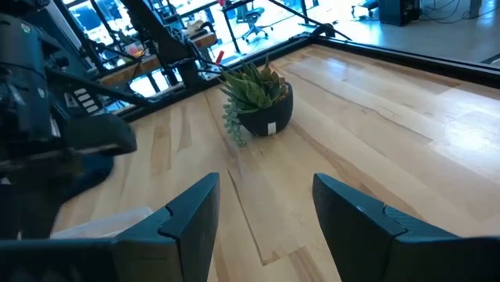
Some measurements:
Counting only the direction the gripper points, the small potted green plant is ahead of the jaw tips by 0.264 meters.
